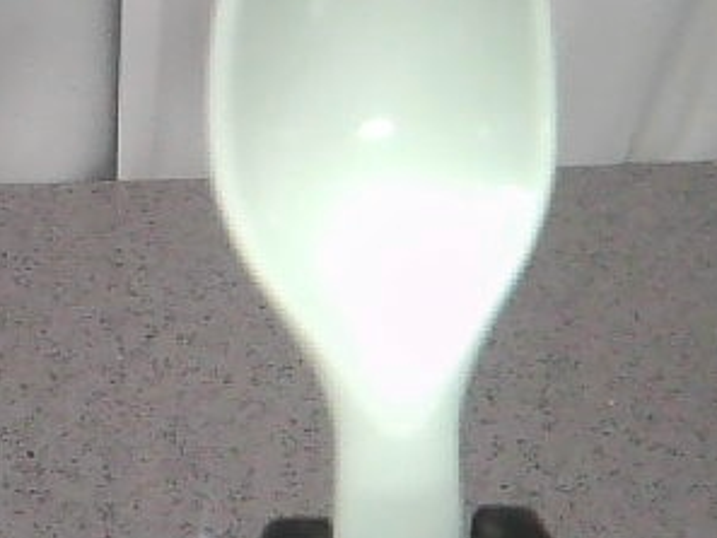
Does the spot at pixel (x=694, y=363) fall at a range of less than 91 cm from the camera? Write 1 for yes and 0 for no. 1
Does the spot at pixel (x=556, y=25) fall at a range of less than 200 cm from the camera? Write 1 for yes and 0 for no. 1
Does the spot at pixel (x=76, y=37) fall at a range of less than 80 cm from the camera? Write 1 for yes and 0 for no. 1
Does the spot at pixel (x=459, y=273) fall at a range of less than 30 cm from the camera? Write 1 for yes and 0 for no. 1
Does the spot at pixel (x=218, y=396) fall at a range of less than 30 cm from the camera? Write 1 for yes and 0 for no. 0
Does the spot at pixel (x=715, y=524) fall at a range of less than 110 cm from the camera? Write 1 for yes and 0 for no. 1
